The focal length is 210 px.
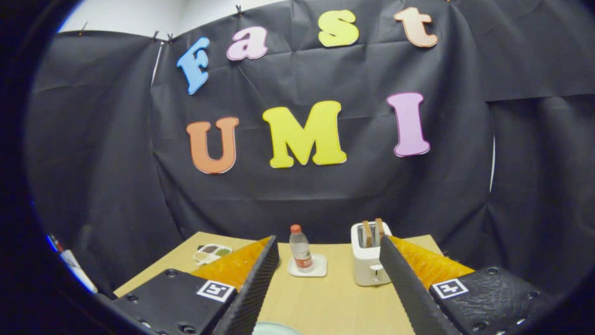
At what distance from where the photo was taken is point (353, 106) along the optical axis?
846mm

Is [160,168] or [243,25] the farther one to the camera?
[160,168]

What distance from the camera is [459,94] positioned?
0.660 metres

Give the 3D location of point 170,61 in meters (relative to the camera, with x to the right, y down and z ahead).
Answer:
(-0.887, -0.746, 0.996)

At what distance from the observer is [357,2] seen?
28.14 inches

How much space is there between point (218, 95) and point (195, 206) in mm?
717

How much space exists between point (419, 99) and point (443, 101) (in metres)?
0.119

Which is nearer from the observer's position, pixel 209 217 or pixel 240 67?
pixel 240 67

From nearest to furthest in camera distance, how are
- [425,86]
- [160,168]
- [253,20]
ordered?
1. [425,86]
2. [253,20]
3. [160,168]

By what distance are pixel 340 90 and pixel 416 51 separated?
1.436 feet

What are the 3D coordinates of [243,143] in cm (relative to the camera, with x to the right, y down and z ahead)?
(-26.5, -12.7, 98.1)

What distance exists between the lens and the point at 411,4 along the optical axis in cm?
61.6

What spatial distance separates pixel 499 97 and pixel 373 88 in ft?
1.949

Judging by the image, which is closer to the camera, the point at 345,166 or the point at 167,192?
the point at 345,166

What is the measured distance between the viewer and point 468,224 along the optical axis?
739 mm

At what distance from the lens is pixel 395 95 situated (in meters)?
0.773

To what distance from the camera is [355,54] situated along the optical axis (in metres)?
0.794

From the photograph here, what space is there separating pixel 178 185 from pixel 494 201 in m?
1.665

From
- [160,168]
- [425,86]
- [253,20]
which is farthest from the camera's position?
[160,168]

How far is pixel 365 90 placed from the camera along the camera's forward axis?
819 mm

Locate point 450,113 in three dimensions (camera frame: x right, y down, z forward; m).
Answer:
(0.666, -0.260, 0.703)

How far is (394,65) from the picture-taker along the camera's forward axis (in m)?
0.751

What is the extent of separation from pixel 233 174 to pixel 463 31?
4.734 feet
